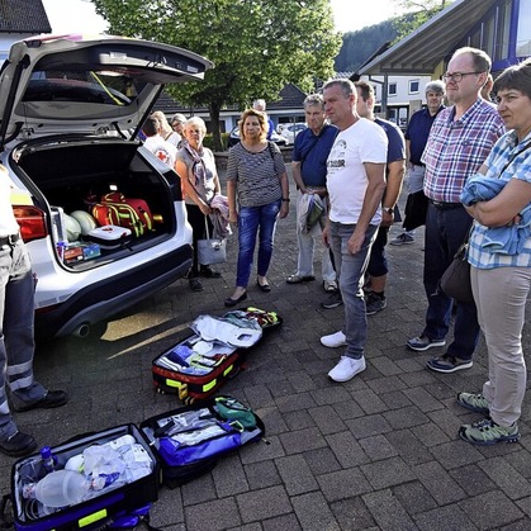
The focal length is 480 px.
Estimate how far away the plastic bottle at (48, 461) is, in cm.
232.6
